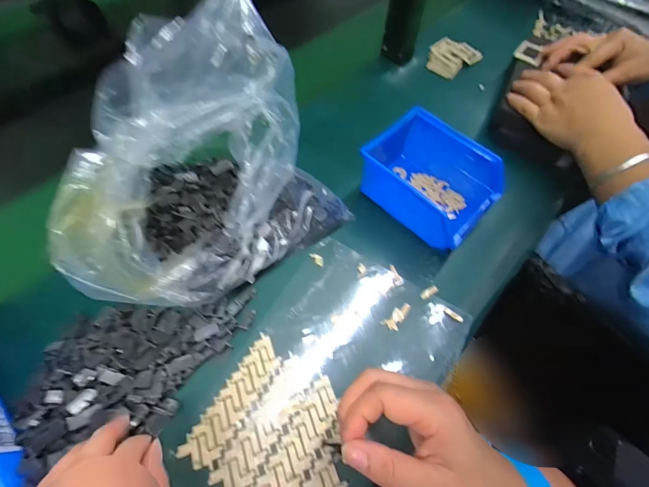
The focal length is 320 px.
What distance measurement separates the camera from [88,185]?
10.24 inches

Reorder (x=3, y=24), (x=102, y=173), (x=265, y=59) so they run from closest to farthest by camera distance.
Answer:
(x=265, y=59), (x=102, y=173), (x=3, y=24)

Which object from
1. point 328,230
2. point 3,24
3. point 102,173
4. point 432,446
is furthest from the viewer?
point 3,24

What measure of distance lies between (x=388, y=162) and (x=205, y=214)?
0.773 ft

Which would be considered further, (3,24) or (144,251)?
(3,24)

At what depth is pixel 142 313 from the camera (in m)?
0.309

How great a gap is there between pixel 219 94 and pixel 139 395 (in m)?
0.253

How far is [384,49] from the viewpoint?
1.641ft

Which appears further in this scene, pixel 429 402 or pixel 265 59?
pixel 265 59

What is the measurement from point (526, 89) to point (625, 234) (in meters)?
0.225

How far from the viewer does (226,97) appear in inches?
9.25

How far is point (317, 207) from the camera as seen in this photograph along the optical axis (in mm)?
344

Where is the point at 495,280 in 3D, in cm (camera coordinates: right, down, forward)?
(18.7, 4.0, 34.7)

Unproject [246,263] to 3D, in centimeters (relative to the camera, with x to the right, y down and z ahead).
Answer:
(-7.6, 2.0, 31.1)

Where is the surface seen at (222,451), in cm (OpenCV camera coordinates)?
(-8.5, 17.4, 26.4)

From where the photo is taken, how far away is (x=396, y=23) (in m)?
0.466

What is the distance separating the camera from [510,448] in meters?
0.783

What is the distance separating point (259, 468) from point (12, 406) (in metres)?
0.210

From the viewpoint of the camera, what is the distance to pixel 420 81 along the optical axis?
1.678 ft

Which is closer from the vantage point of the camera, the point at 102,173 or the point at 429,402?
the point at 429,402

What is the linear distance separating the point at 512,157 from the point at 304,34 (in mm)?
444

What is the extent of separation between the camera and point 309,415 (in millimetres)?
280

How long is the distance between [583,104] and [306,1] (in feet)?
1.628
